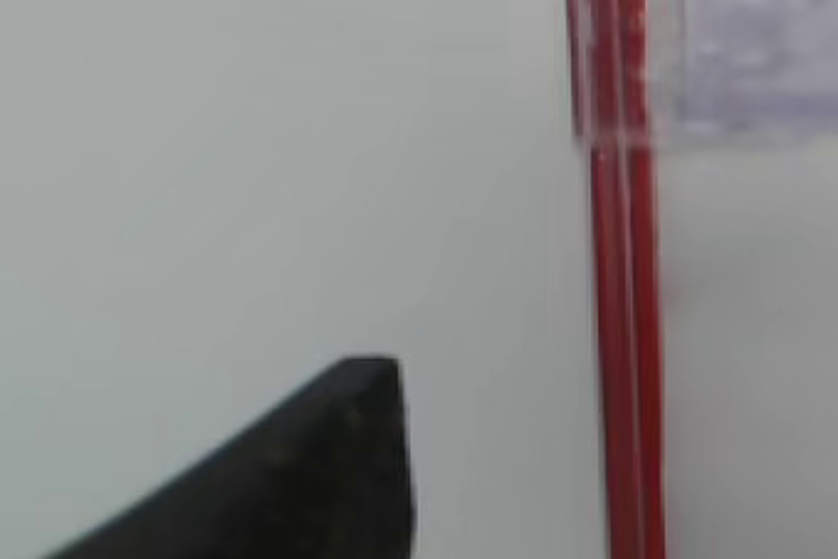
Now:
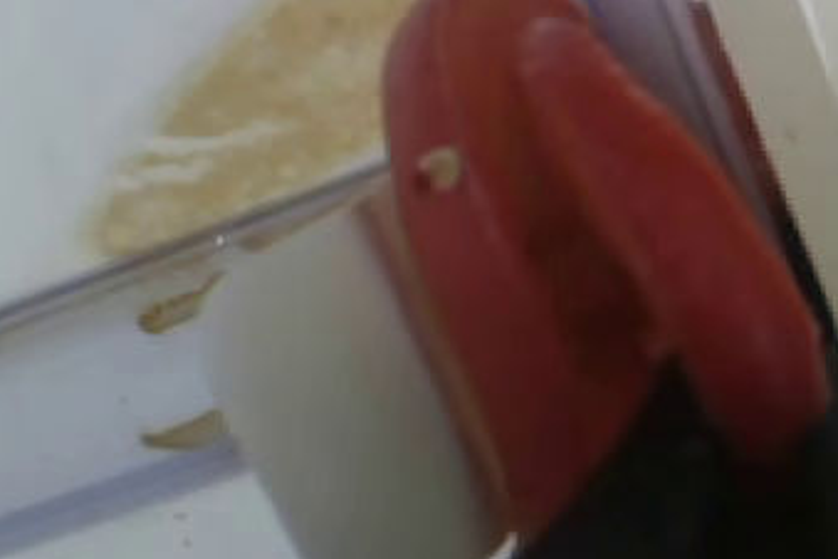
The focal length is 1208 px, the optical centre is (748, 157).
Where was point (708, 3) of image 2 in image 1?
out of view
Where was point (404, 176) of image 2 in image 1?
out of view
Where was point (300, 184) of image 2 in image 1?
out of view
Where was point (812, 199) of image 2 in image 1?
out of view
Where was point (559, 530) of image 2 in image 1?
on the gripper
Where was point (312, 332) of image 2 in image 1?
out of view
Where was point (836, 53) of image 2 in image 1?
out of view
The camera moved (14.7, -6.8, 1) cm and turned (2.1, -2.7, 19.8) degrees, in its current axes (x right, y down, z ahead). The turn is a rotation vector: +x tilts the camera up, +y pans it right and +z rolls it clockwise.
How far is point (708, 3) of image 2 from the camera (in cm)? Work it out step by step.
Same point in image 1: out of view, so can't triangulate
Depth by eye ≈ 15.5 cm
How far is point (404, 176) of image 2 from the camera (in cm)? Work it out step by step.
Same point in image 1: out of view, so can't triangulate
Depth by eye ≈ 11.5 cm
